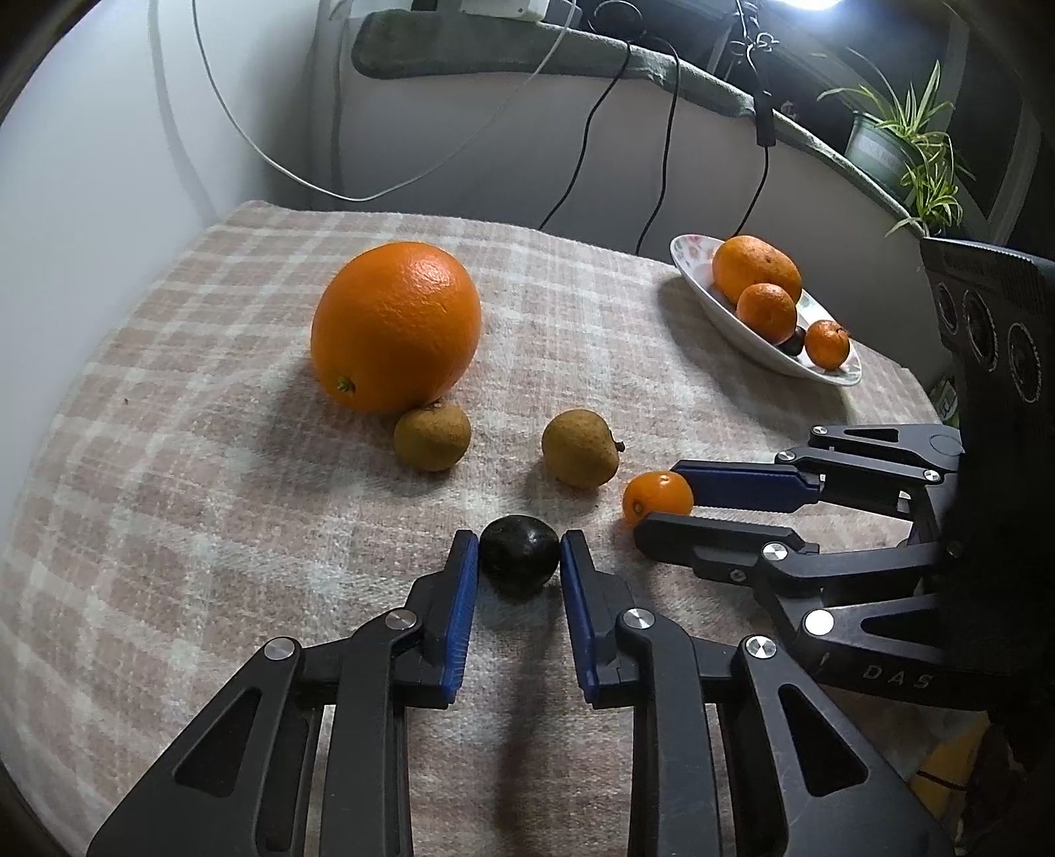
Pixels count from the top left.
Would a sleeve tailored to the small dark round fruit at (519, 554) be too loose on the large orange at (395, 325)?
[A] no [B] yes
A

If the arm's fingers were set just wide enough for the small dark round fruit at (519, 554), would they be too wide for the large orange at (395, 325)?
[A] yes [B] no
B

